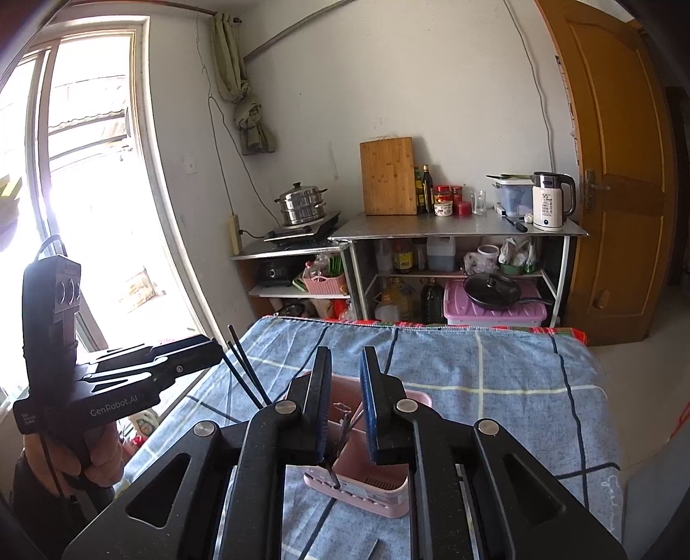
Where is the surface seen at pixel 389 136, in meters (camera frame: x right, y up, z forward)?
(0.262, 0.866, 1.314)

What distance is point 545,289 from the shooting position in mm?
1108

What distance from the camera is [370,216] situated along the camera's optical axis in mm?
1498

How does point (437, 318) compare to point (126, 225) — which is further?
point (126, 225)

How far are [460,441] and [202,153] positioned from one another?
160.9 centimetres

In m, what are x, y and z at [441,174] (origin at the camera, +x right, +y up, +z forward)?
(0.545, 0.638, 1.303)

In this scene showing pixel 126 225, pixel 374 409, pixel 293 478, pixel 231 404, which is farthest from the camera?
pixel 126 225

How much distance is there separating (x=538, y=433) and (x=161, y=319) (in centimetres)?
331.5

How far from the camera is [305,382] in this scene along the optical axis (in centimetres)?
9.9

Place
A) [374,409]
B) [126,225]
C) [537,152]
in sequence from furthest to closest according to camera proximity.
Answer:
[126,225] → [537,152] → [374,409]

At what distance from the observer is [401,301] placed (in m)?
1.567

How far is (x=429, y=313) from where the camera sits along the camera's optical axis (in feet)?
5.190

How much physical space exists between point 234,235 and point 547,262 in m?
1.786

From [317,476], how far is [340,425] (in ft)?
0.250

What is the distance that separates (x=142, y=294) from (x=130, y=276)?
13.09 inches

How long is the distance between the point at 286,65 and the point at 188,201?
43.08 inches

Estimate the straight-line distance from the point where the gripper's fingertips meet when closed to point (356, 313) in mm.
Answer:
1258

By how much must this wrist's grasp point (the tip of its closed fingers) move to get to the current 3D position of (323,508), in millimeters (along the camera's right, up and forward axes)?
(-26, -236, 116)

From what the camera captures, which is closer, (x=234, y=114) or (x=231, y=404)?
(x=231, y=404)

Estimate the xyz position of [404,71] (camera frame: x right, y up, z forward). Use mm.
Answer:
(343, 1219, 1080)

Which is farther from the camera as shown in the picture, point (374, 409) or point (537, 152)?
point (537, 152)

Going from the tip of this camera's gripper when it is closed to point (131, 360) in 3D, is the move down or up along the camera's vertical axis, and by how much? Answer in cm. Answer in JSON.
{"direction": "down", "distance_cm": 2.2}

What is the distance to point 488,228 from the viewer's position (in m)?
0.995

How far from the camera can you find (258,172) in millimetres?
1603

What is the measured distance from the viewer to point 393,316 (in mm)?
1532

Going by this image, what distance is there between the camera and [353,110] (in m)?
1.300

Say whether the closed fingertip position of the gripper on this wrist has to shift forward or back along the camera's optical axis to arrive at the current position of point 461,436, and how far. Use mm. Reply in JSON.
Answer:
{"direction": "back", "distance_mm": 62}
